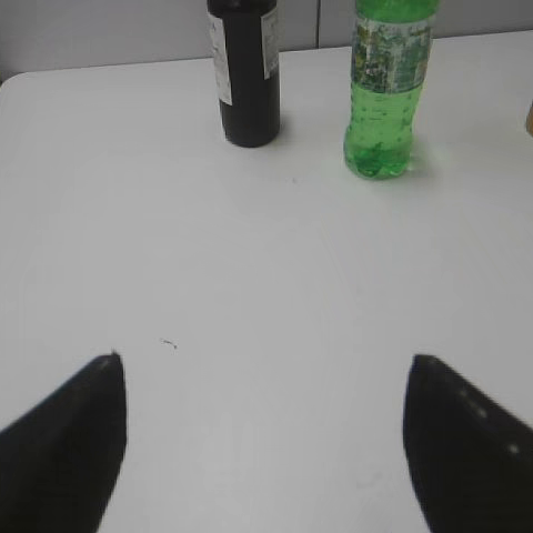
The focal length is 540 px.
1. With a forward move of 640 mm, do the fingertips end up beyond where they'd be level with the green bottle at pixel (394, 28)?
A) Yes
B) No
A) Yes
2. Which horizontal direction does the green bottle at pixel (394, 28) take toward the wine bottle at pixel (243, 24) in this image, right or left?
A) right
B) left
B) left
